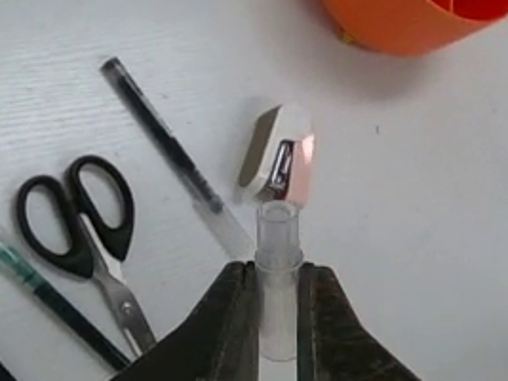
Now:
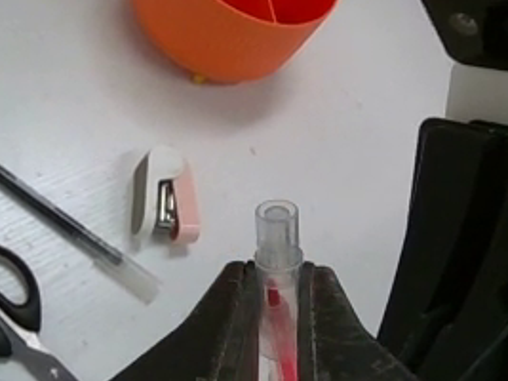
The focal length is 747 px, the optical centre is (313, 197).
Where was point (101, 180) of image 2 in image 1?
[224, 118]
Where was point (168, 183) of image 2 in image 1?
[289, 145]
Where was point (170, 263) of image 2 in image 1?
hidden
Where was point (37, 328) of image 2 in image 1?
[122, 257]
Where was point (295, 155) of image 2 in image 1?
[417, 145]
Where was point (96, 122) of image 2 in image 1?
[234, 56]
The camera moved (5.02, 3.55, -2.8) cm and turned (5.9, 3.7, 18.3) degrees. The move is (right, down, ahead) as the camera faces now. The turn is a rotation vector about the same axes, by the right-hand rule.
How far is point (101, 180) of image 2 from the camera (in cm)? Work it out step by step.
Match in image 1: (224, 118)
Lens distortion: small
Corrected for the turn = (224, 118) rotated by (-5.9, -3.7, -18.3) degrees = (167, 233)
Disparity in x = 167 - 101 = 66 px
Pixels from centre = 167 - 313 = -146 px
Depth = (focal length · move right - pixels from centre · move ahead) / disparity = (747 · 5.02 - (-146) · (-2.8)) / 66 = (3749.94 - 408.8) / 66 = 3341.14 / 66 = 50.6 cm
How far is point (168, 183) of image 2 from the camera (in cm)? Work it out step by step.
Match in image 1: (289, 145)
Lens distortion: small
Corrected for the turn = (289, 145) rotated by (-5.9, -3.7, -18.3) degrees = (238, 239)
Disparity in x = 238 - 168 = 70 px
Pixels from centre = 238 - 313 = -75 px
Depth = (focal length · move right - pixels from centre · move ahead) / disparity = (747 · 5.02 - (-75) · (-2.8)) / 70 = (3749.94 - 210) / 70 = 3539.94 / 70 = 50.6 cm
